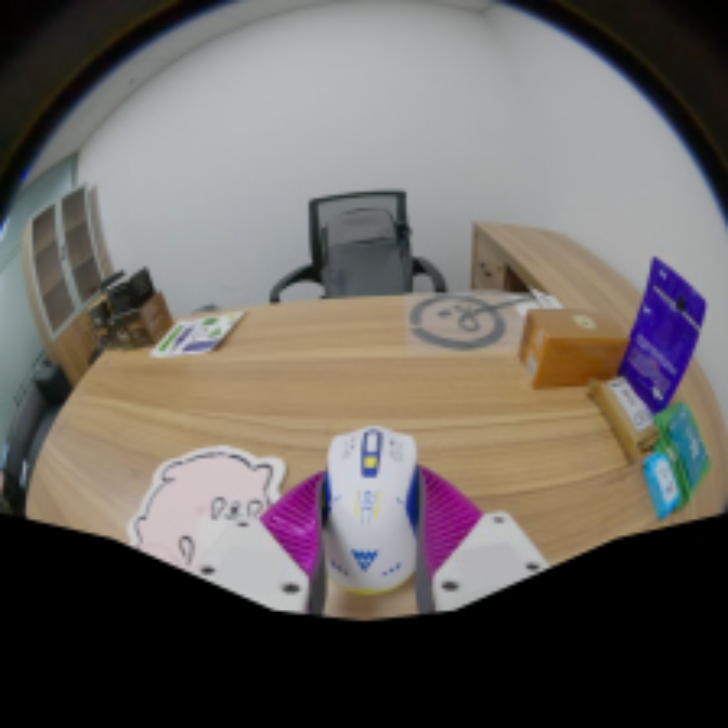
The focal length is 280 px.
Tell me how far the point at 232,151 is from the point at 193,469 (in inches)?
67.45

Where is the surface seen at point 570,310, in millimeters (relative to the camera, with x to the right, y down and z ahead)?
(275, -71, 301)

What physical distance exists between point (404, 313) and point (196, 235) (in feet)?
5.64

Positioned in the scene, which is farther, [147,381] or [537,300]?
[537,300]

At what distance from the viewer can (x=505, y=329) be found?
40.9cm

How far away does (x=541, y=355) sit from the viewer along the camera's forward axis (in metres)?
0.28

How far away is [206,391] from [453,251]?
4.731ft

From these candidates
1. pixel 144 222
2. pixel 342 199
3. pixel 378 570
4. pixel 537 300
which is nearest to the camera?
pixel 378 570

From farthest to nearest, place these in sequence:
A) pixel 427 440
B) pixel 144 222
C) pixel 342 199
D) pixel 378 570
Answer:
pixel 144 222, pixel 342 199, pixel 427 440, pixel 378 570

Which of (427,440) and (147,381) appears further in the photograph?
(147,381)

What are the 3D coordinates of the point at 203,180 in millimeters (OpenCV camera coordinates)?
(-996, -1128, 1254)

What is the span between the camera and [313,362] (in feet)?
1.30

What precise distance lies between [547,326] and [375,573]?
11.87 inches

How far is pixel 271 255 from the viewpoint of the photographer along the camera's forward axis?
1.57 m

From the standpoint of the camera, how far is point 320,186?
4.266 ft

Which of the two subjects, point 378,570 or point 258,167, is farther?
point 258,167

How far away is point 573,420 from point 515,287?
659 millimetres

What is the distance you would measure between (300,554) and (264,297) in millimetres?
1853

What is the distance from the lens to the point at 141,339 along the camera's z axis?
50.1cm

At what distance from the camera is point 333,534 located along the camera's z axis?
11.9 centimetres

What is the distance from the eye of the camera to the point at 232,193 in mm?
1323

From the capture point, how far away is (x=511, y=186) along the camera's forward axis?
1140 millimetres

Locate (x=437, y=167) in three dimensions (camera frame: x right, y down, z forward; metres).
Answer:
(0.370, -0.998, 1.161)
